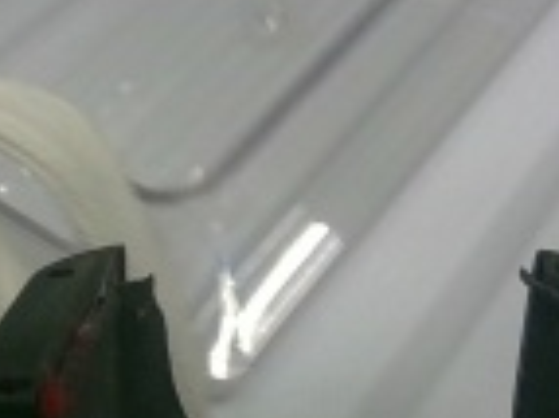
Q: Of the two, pixel <306, 209> and pixel <72, 5>, which one is farther back?
A: pixel <72, 5>
Q: What is the depth value of pixel <306, 279>, in cm?
A: 23.1
Q: For this image, determine the depth of pixel <205, 337>. Answer in cm.
A: 22.0
Q: How far away from the viewer does pixel <181, 216> sit, in cm?
A: 24.8
Q: If you stretched a string from pixel <498, 209> straight to pixel <306, 279>, how long would it be, in cm?
A: 5.9
Q: At what distance from the camera does pixel <498, 209> appear, in cm?
A: 24.4
Q: Could you estimate how far pixel <193, 306> is from the camera, in cm?
A: 22.7
Q: Please determine how far apart pixel <205, 337> and pixel <181, 216> are. Answer in cm.
A: 4.3
